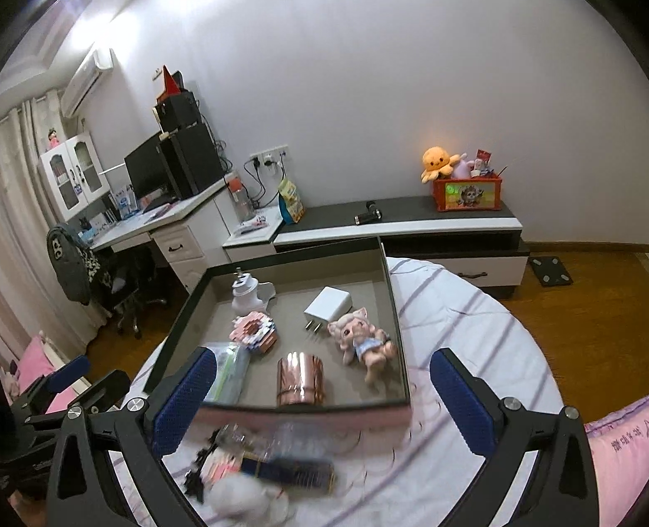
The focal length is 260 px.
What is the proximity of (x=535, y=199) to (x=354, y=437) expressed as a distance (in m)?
1.587

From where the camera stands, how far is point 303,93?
1092 millimetres

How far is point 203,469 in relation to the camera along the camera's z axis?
164 millimetres

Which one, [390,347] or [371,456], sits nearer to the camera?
[371,456]

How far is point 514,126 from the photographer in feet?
2.971

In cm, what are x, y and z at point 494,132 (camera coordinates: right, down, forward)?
(86.2, -68.2, 96.8)

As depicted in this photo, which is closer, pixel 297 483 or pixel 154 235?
pixel 297 483

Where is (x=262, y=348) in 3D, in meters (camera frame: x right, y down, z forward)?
(-0.074, 0.100, 0.285)

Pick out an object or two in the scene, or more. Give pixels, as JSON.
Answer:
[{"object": "open box", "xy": [393, 309]}]

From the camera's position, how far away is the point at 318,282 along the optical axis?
0.376 metres

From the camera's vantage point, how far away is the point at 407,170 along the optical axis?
1228mm

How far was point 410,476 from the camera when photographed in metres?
0.146

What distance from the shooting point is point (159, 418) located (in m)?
0.057

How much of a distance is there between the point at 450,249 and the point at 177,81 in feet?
5.394

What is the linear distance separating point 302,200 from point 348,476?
1422mm

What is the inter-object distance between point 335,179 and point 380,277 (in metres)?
1.109

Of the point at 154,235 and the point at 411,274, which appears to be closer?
the point at 411,274

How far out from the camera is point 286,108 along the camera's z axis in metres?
1.156
